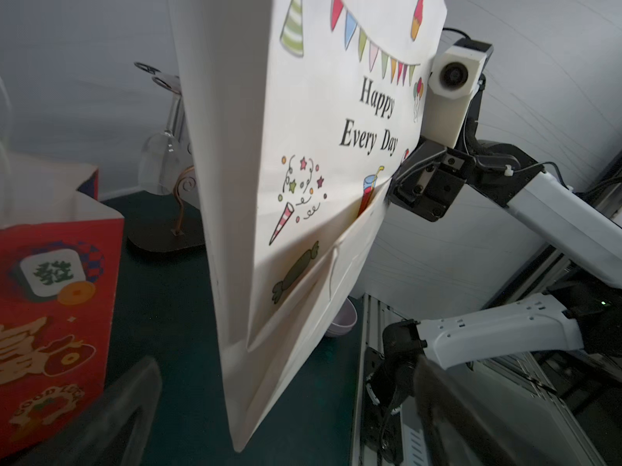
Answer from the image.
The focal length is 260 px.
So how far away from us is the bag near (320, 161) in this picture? 5.1in
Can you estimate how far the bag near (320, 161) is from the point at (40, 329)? 10.6in
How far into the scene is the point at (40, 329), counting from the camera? 7.9in
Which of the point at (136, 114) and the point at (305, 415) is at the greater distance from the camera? the point at (136, 114)
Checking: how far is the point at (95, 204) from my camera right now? 7.9in
